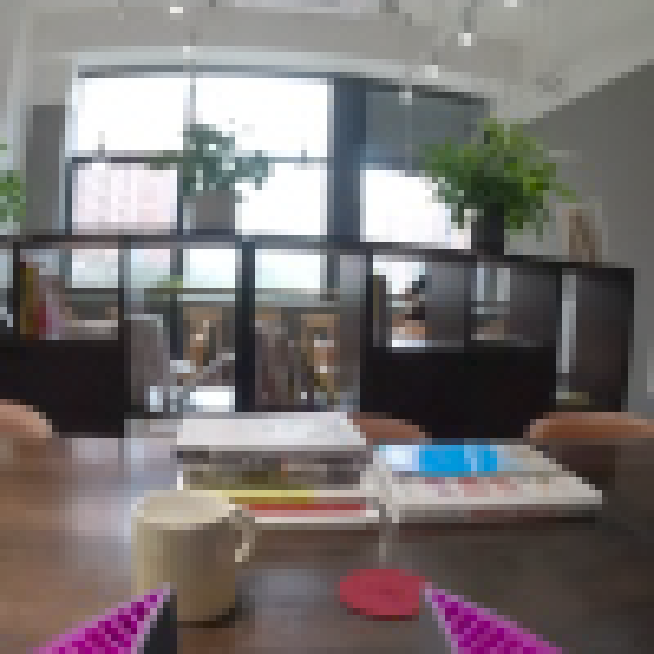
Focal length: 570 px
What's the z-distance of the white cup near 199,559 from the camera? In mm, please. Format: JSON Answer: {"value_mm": 405}
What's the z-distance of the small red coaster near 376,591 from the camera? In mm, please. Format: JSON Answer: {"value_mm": 469}
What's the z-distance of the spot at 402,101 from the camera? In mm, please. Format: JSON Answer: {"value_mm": 6480}
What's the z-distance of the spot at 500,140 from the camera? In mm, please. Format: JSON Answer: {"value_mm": 1905}
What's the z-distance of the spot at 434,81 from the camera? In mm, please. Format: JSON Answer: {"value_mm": 6306}
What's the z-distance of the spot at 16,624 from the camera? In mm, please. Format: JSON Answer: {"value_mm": 355}
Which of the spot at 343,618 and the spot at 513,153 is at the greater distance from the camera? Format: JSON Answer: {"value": "spot at 513,153"}
